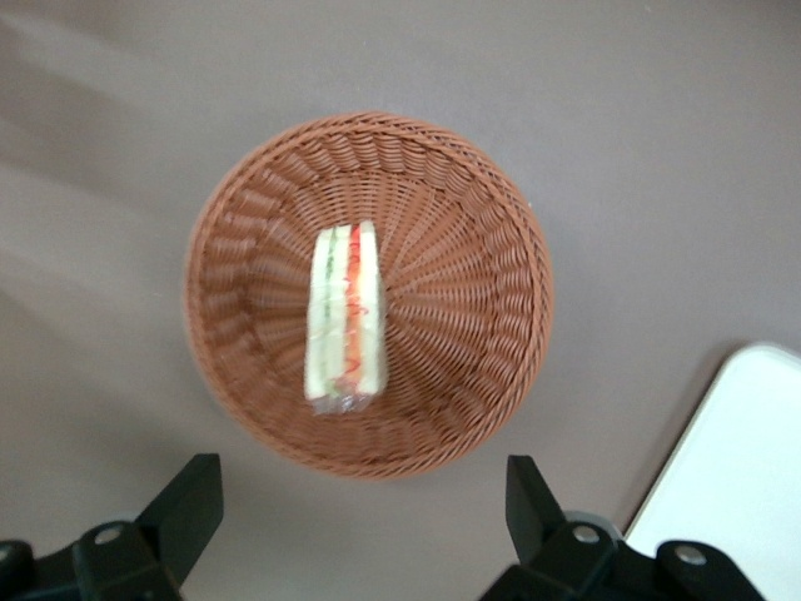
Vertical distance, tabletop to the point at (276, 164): 45 mm
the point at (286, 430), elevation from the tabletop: 42 mm
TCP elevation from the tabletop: 280 mm
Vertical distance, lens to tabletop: 433 mm
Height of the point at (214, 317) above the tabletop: 39 mm
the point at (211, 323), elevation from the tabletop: 42 mm
